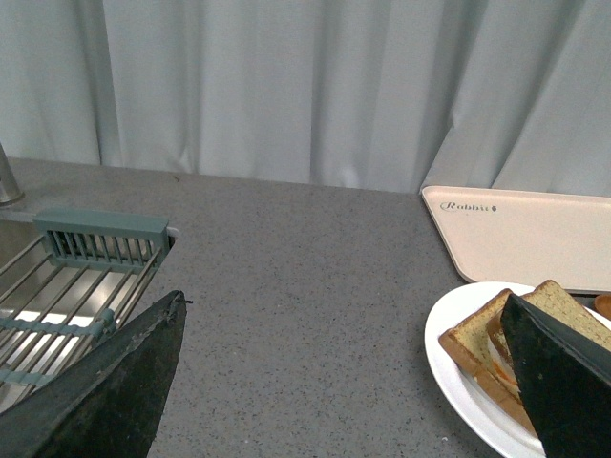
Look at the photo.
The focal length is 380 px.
forward gap from the jaw tips along the tool axis to the plate seen at (450, 366):
165 mm
Up/down to aim the gripper at the plate seen at (450, 366) (camera frame):
down
the plate seen at (450, 366) left/right from fingers:
125 mm right
